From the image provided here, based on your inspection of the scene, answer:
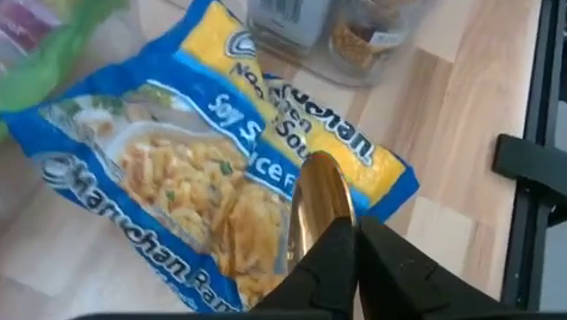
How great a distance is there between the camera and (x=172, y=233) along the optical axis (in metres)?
0.138

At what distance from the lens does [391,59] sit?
213 millimetres

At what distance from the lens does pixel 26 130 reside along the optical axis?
0.134 meters

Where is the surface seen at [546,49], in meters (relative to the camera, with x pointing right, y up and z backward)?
(0.192, 0.081, -0.265)

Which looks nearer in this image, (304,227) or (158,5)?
(304,227)

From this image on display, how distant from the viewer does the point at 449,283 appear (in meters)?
0.064

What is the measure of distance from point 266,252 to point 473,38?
0.216 meters

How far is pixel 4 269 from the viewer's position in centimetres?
16.6

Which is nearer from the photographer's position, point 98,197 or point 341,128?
point 98,197

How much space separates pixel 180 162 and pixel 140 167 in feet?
0.041

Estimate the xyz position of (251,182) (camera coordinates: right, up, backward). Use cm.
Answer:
(-1.1, -0.9, -14.7)

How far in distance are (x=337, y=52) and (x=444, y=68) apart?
8.0cm

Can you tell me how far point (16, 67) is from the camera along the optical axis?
0.554 feet

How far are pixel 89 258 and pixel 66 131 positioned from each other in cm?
6.2

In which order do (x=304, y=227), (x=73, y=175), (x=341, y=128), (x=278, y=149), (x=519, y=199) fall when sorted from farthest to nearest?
(x=519, y=199)
(x=341, y=128)
(x=278, y=149)
(x=73, y=175)
(x=304, y=227)

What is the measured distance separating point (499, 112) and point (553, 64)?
7.4cm

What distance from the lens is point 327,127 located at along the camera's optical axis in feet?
0.597

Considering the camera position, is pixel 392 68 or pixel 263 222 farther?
pixel 392 68

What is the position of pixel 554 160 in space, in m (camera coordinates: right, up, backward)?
(0.158, 0.000, -0.210)

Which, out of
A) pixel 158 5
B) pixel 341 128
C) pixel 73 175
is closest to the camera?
pixel 73 175

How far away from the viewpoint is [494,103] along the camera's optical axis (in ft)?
0.774

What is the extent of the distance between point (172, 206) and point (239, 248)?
0.091 ft

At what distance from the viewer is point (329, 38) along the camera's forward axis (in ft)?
0.693
